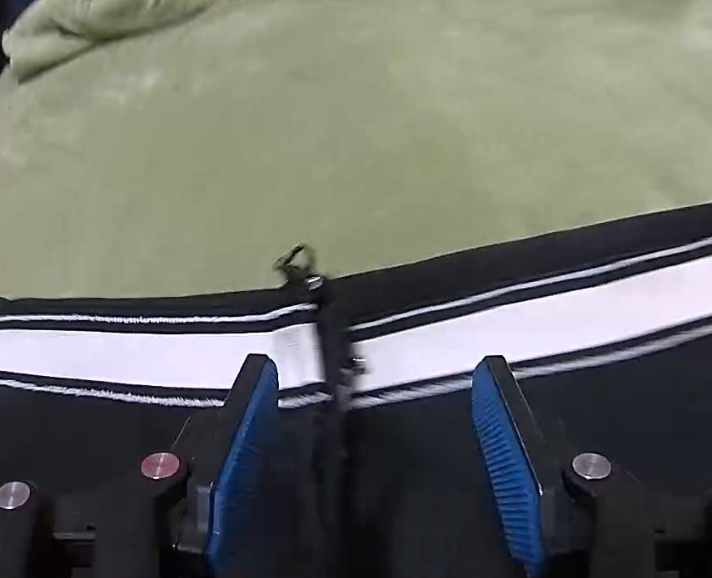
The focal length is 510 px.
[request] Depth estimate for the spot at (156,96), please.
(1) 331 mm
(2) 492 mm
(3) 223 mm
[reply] 2
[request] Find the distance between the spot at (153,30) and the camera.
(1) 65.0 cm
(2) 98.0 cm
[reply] 1
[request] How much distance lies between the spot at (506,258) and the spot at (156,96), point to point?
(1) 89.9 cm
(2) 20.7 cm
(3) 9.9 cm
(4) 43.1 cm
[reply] 4
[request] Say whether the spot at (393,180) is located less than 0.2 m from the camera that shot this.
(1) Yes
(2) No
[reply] 2
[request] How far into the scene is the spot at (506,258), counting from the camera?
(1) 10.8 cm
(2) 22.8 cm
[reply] 2
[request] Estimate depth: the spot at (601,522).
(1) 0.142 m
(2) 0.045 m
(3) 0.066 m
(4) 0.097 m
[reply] 3
